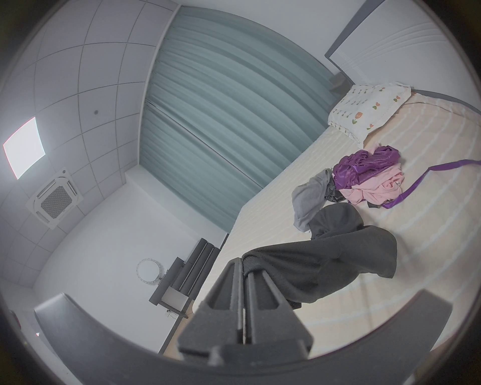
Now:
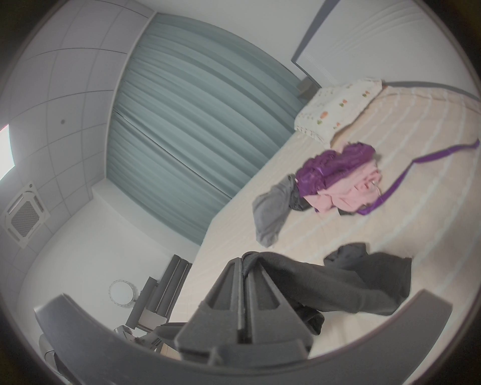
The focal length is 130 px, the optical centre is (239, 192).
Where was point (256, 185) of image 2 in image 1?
[289, 176]
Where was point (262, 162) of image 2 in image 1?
[294, 154]
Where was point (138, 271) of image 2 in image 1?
[166, 252]
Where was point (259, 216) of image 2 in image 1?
[298, 204]
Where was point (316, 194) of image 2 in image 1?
[350, 188]
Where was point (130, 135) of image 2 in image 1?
[164, 125]
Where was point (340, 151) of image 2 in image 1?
[372, 152]
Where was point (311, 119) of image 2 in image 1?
[346, 117]
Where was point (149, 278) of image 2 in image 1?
[177, 258]
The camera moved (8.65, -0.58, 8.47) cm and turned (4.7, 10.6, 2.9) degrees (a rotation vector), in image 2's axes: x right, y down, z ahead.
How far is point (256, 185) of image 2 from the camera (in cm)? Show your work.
Same point in image 1: (289, 176)
Lens distortion: small
Without the rotation = (289, 176) rotated by (-4.7, -10.6, -2.9) degrees = (262, 186)
Shift in x = 262 - 256 = 6 px, too small to triangulate
Depth: about 110.0 cm
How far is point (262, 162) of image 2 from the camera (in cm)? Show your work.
Same point in image 1: (294, 154)
Lens distortion: small
Without the rotation = (294, 154) rotated by (-4.7, -10.6, -2.9) degrees = (265, 165)
Shift in x = 265 - 262 = 3 px, too small to triangulate
Depth: about 157.5 cm
